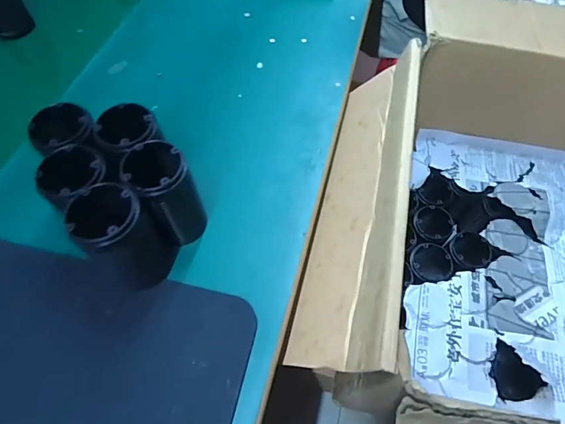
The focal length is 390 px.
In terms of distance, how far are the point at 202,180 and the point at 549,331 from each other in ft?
1.448

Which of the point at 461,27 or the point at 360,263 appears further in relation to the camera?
the point at 461,27

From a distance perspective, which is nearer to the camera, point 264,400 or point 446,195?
point 264,400

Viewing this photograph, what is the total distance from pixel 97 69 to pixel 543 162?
0.648m

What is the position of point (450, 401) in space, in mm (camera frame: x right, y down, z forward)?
(113, 126, 263)

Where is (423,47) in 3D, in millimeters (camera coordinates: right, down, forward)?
(163, -190, 430)

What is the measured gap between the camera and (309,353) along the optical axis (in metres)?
0.354

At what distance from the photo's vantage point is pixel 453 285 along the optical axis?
1.573 ft

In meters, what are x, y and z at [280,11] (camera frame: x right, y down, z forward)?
(-0.003, -0.314, 0.590)

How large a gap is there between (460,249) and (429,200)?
0.262 ft

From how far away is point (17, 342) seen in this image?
485 millimetres

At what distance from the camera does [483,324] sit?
0.454 metres

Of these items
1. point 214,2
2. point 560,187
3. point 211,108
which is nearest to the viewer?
point 211,108

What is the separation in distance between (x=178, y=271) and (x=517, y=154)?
1.685 ft

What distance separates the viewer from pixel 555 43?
1.559 feet

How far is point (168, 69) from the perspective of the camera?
53.0 cm

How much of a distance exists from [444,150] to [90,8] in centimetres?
62.4

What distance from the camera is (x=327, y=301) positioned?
372 millimetres

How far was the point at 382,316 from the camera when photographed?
0.973 feet

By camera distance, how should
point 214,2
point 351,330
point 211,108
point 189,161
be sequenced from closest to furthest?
point 351,330
point 189,161
point 211,108
point 214,2

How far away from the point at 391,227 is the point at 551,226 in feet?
1.068

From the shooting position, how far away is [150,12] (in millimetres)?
600
